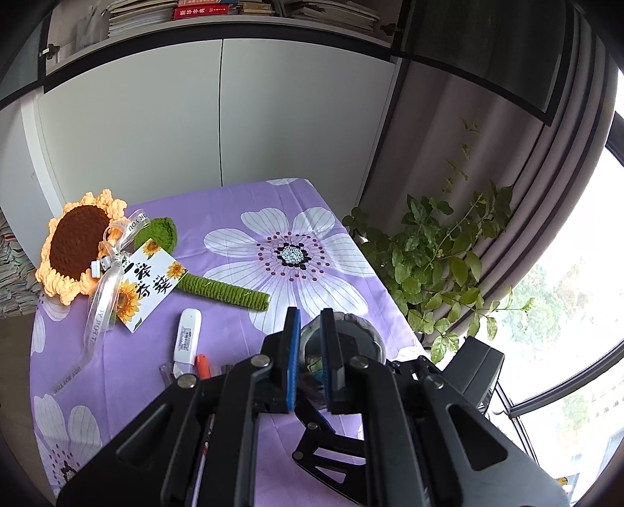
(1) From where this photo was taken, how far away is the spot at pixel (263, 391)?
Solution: ~6.7 centimetres.
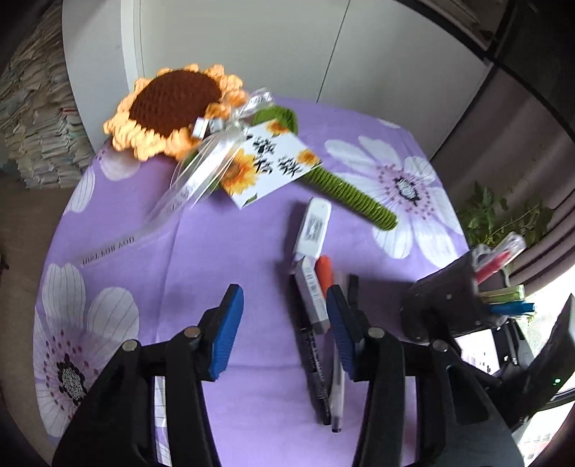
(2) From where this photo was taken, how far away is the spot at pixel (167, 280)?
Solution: ~16.9 centimetres.
